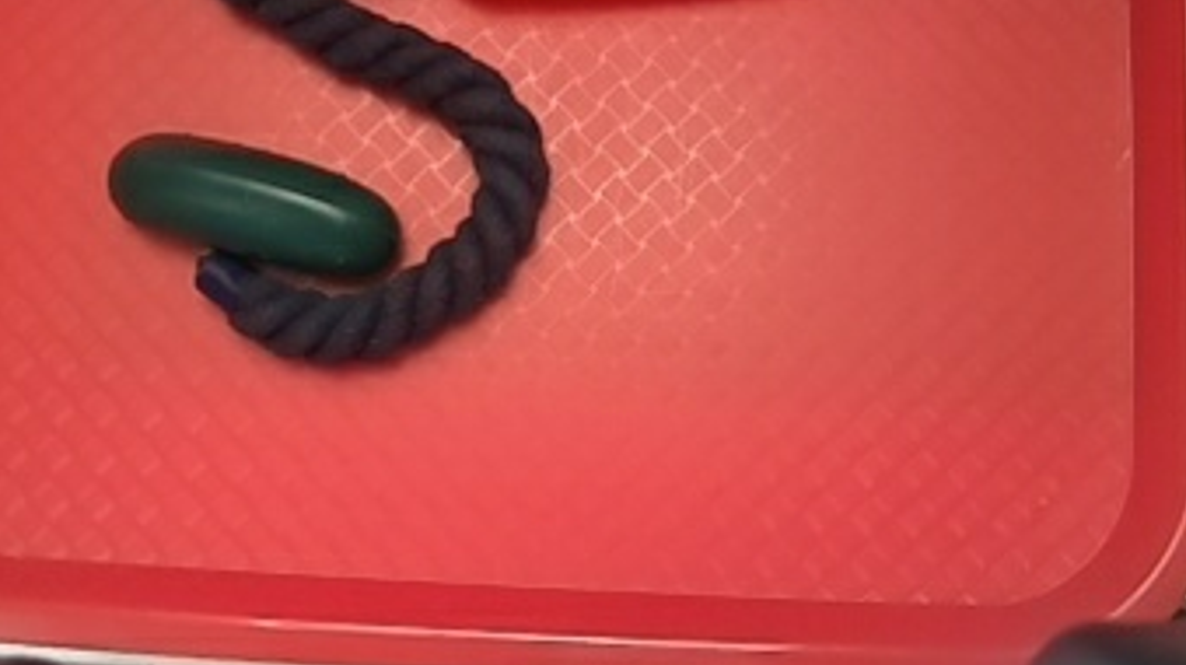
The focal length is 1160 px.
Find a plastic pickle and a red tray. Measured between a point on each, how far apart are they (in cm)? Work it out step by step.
Plastic pickle: pixel (253, 208), depth: about 27.5 cm
Red tray: pixel (935, 439), depth: about 28.2 cm
Gap across the image: about 17.5 cm
Depth gap = 28.2 - 27.5 = 0.7 cm
Total distance = sqrt(gap across the image^2 + depth gap^2) = sqrt(17.5^2 + 0.7^2) = 17.5 cm
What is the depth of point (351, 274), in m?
0.281
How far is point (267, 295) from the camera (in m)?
0.281
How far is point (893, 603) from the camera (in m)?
0.280
